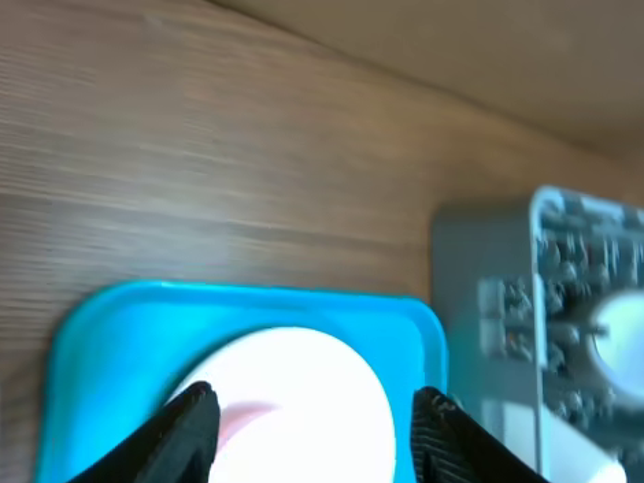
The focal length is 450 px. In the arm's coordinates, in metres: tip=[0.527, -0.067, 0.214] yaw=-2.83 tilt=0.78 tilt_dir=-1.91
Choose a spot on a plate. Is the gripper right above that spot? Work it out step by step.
Plate: at (288, 397)
Going straight down, the gripper lands at: (136, 338)
Offset right in the image ≈ 0.104 m
Offset up in the image ≈ -0.045 m
Image right, in the arm's axes = (cos(yaw), sin(yaw)) = (cos(-2.83), sin(-2.83)) = (-0.952, -0.307)
Image up, in the arm's axes = (-sin(yaw), cos(yaw)) = (0.307, -0.952)
Move = offset right × image right + offset up × image up = 0.104 × (-0.952, -0.307) + (-0.045) × (0.307, -0.952) = (-0.113, 0.011) m
Target = tip + move = (0.527, -0.067) + (-0.113, 0.011) = (0.414, -0.056) m
Distance to move = √((-0.113)² + 0.011²) = 0.114 m
Lined up (within 0.02 m)? 0.114 ≥ 0.02, so no
